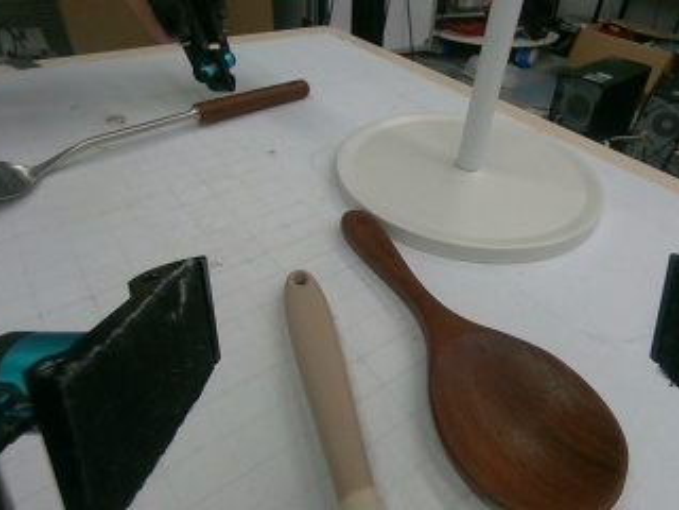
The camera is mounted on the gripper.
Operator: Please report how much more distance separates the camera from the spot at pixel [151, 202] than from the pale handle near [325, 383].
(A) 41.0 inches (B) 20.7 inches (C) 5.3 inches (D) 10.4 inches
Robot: C
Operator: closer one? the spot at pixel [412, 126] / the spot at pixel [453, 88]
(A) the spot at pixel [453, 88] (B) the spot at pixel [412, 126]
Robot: B
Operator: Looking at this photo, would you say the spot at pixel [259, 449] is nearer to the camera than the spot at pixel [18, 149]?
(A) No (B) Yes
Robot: B
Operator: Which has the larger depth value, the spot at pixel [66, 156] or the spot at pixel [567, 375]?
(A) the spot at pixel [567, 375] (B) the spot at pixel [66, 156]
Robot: B
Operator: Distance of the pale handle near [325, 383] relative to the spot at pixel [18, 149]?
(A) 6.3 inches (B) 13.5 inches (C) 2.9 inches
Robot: B
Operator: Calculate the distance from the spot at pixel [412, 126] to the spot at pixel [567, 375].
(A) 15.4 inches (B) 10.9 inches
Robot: B
